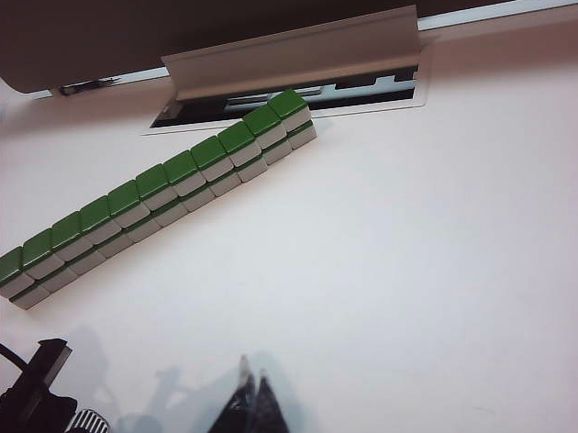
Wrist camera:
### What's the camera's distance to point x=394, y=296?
That's 30.9 centimetres.

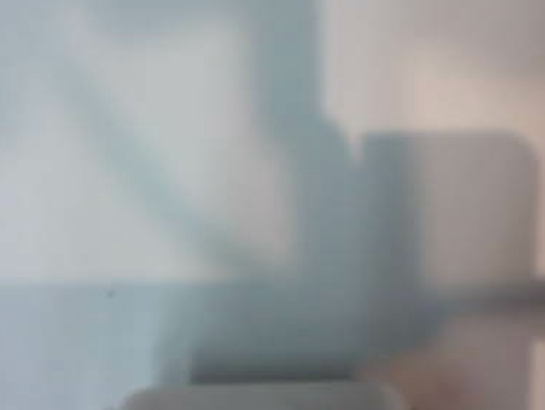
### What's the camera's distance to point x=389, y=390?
That's 9.9 centimetres.

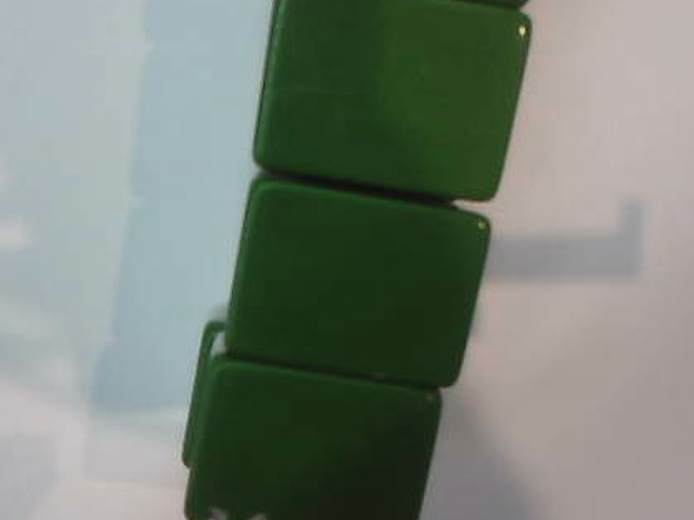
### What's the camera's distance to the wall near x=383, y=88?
That's 12.8 centimetres.

